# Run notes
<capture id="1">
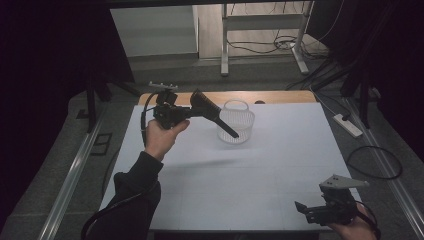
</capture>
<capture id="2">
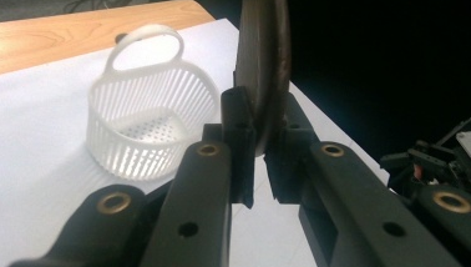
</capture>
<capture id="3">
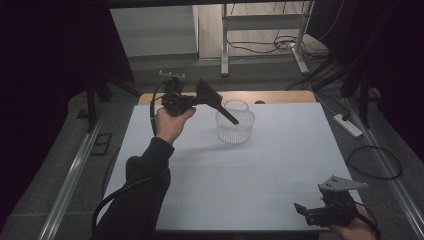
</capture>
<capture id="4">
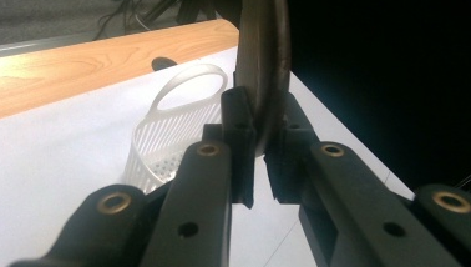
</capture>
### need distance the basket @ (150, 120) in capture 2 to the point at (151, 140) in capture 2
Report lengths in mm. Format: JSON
{"answer_mm": 31}

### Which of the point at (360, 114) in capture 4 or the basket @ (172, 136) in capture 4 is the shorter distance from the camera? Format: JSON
{"answer": "basket @ (172, 136) in capture 4"}

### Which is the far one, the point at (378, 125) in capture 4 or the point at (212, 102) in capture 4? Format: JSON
{"answer": "point at (378, 125) in capture 4"}

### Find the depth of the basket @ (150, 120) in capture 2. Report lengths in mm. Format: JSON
{"answer_mm": 357}

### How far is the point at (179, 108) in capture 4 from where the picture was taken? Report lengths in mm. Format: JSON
{"answer_mm": 265}

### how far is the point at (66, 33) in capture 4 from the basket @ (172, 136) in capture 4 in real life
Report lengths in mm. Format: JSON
{"answer_mm": 1151}

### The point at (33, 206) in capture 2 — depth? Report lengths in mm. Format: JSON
{"answer_mm": 247}

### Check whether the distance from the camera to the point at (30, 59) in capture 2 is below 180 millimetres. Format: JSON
{"answer": false}

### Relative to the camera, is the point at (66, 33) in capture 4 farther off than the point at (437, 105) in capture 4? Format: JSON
{"answer": true}

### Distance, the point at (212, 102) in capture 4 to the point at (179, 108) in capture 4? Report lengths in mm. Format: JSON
{"answer_mm": 47}

